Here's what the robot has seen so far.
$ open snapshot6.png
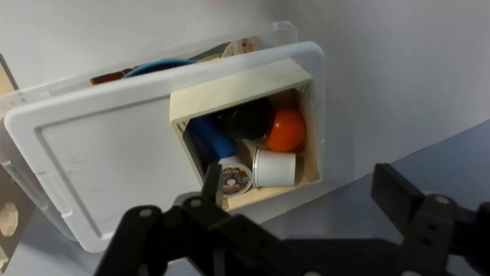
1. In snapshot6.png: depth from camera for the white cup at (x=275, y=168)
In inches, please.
12.0 inches.
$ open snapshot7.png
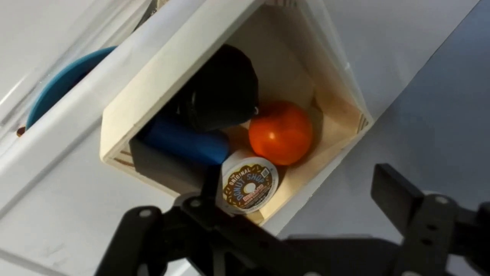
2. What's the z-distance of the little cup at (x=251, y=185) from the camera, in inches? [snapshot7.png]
It's roughly 8.3 inches from the lens.
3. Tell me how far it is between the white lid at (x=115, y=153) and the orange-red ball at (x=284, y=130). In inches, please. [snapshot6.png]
~7.5 inches
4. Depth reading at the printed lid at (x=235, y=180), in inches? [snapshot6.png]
The printed lid at (x=235, y=180) sits about 12.3 inches away.
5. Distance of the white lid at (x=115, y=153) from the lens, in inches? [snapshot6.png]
Roughly 12.3 inches.
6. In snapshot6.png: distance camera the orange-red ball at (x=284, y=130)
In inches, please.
It's 11.9 inches away.
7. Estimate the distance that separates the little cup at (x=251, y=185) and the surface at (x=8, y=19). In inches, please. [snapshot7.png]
Best guess: 9.0 inches.
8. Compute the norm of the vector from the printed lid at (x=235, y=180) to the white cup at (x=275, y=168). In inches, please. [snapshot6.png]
About 1.8 inches, straight-line.
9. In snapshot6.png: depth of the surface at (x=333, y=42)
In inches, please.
The camera is 16.9 inches from the surface at (x=333, y=42).
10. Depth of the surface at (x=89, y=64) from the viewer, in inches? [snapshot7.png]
That's 7.9 inches.
